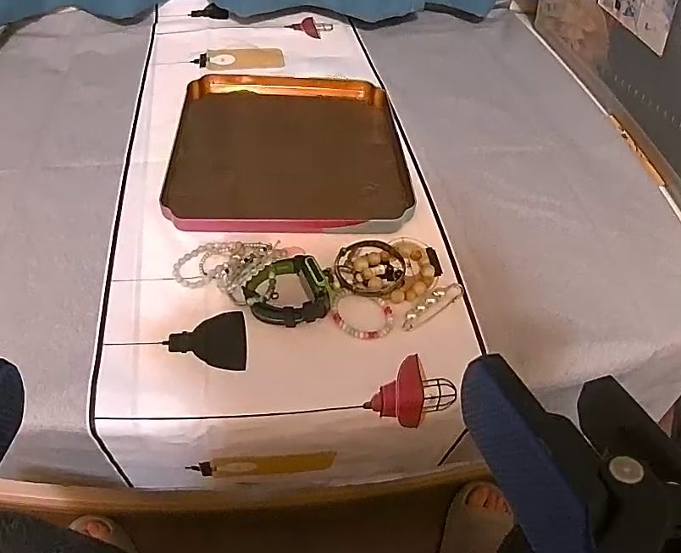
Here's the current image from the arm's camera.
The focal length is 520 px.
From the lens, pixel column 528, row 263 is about fifty-one centimetres away.
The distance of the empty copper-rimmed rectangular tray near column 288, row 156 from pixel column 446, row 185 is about eighteen centimetres.
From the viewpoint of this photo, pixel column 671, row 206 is fifty-nine centimetres away.
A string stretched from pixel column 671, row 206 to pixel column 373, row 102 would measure forty-three centimetres.
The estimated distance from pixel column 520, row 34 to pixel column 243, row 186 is sixty-two centimetres.
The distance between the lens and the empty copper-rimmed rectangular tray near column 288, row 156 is fifty-seven centimetres.
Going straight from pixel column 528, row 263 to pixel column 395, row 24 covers fifty-one centimetres.
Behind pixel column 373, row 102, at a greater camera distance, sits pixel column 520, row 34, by eighteen centimetres.
